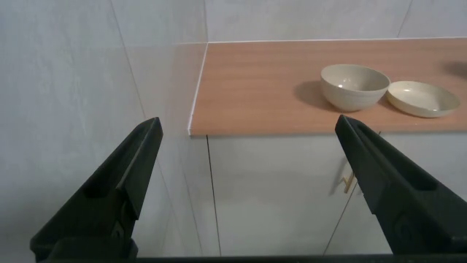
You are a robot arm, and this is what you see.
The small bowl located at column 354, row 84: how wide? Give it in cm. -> 14.0 centimetres
